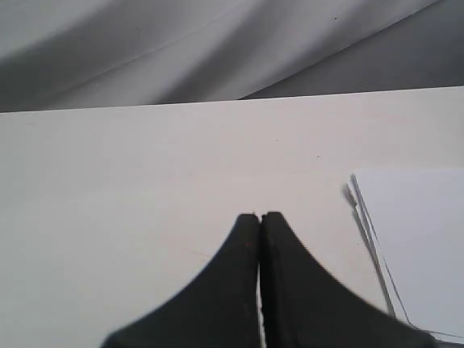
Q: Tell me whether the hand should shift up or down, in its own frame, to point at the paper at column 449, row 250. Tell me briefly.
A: It's down in the gripper's frame.
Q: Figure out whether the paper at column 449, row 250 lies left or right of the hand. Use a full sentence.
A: Measured against the claw, the paper at column 449, row 250 lies right.
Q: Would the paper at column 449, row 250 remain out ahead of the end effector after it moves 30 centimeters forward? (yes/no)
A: No
